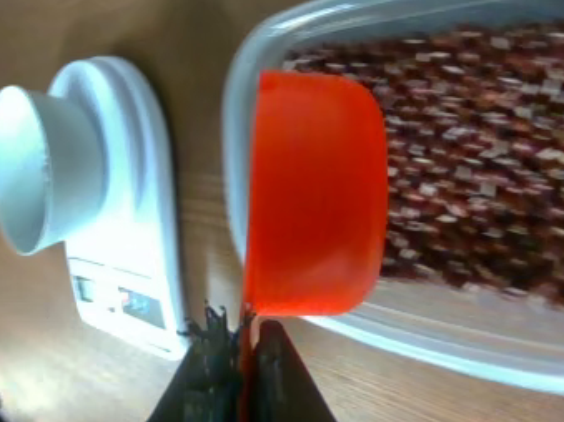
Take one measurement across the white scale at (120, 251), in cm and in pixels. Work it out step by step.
Physical span ≈ 22.0 cm
Edges: (102, 56), (133, 342)
Span in the image = √((133 − 102)² + (342 − 56)²) = 288 px
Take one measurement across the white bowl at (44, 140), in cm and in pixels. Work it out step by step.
Physical span ≈ 10.2 cm
Edges: (41, 93), (50, 244)
Span in the image = √((50 − 41)² + (244 − 93)²) = 151 px
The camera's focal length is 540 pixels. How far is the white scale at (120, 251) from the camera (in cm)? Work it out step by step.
Distance = focal length × physical span ÷ span in the image = 540 × 22.0 ÷ 288 = 41.2 cm
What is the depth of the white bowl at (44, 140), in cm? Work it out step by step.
Distance = focal length × physical span ÷ span in the image = 540 × 10.2 ÷ 151 = 36.5 cm
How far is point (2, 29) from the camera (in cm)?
63.2
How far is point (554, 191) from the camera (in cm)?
16.8
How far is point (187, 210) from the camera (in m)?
0.380
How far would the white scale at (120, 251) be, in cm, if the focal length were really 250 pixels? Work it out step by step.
Distance = focal length × physical span ÷ span in the image = 250 × 22.0 ÷ 288 = 19.1 cm
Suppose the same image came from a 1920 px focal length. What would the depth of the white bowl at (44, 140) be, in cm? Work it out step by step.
Distance = focal length × physical span ÷ span in the image = 1920 × 10.2 ÷ 151 = 129.7 cm
